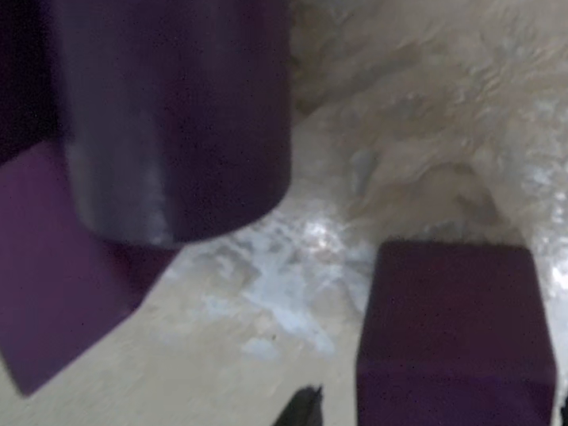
how far away is the spot at (368,73) from the camera in this shot
(Unit: meters)
around 0.089 m
how far away is the spot at (523,302) from the camera in this shot
(Unit: meters)
around 0.084 m
how far away is the spot at (151,124) from the camera in this shot
(Unit: meters)
around 0.072 m
how far away is the spot at (313,290) from the camera in this shot
(Unit: meters)
around 0.115 m
